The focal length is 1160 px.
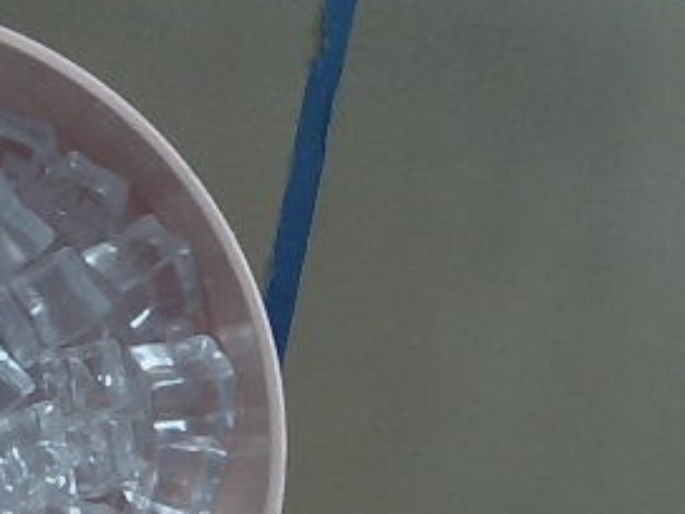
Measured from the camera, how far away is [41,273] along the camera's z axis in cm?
29.4

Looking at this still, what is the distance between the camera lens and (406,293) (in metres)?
0.361

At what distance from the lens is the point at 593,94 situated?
36.9cm

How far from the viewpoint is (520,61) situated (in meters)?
0.367

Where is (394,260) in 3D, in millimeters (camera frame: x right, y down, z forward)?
(15, 1, 361)

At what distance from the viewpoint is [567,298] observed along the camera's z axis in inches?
14.41

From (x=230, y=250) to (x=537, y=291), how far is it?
0.132 metres

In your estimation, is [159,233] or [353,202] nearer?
[159,233]

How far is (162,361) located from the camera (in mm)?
301

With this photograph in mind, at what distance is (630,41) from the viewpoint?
0.371 meters

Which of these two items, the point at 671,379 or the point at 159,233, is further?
the point at 671,379

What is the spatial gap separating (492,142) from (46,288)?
0.480ft

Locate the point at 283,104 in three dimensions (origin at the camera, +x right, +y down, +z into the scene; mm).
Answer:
(-18, -46, 359)

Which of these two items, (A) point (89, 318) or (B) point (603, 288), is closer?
(A) point (89, 318)

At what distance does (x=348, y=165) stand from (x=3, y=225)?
0.370ft

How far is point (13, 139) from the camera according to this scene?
0.301 metres

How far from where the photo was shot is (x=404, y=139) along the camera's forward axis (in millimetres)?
362

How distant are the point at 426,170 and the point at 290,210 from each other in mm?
43

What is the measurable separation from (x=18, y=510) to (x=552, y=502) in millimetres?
164

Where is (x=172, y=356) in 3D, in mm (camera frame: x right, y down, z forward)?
(-44, 26, 302)

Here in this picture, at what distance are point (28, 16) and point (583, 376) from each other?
0.201m
